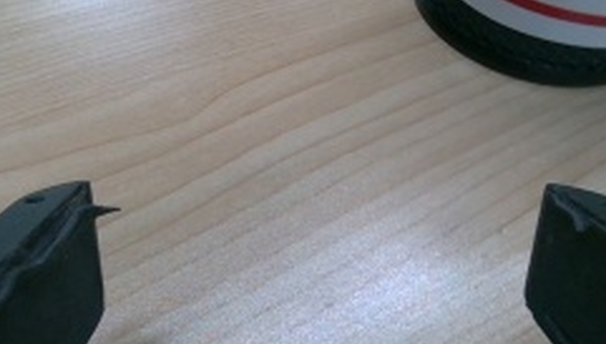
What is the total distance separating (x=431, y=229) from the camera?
136 mm

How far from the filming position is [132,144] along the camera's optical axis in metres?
0.144

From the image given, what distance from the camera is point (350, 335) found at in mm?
116

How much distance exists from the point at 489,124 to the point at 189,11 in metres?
0.101

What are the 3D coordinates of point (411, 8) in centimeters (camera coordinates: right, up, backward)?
(3.7, 5.5, -19.2)

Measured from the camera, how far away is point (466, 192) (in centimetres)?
14.4

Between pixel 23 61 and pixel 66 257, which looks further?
pixel 23 61

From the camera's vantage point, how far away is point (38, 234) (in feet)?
0.247

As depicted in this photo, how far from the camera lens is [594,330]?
81 millimetres

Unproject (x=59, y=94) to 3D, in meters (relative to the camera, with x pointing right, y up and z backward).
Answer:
(-0.069, 0.022, -0.153)

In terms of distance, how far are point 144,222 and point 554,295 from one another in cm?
8.9

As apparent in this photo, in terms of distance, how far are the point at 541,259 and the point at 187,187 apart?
0.084 m

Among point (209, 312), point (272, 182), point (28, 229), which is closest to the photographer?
point (28, 229)

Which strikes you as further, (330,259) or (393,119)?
(393,119)

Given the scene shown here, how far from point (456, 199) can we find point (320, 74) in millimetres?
56

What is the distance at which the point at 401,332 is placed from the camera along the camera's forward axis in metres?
0.118

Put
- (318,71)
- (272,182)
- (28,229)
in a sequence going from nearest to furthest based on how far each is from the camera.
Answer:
(28,229) < (272,182) < (318,71)

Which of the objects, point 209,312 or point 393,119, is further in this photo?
point 393,119

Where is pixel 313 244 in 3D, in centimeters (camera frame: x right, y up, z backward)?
(0.2, -1.8, -13.0)

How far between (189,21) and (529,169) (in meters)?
0.112

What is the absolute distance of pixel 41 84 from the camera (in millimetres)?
155

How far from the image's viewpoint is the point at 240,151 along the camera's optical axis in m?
0.146

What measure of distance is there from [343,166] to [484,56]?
0.210 ft
